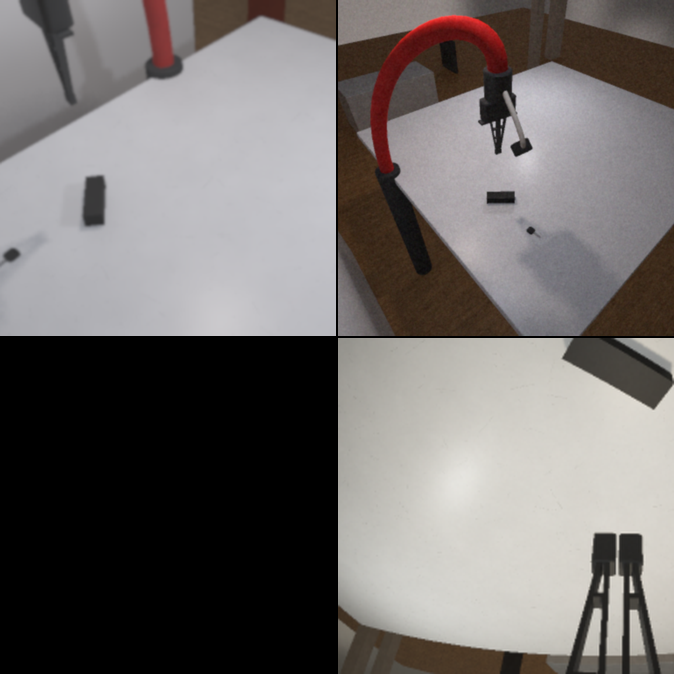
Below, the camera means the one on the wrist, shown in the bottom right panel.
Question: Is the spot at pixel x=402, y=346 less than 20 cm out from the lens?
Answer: no

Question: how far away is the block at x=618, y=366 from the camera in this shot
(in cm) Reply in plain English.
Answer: 25.0 cm or so.

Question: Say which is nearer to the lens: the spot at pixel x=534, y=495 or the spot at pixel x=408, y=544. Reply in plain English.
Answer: The spot at pixel x=534, y=495, I think.

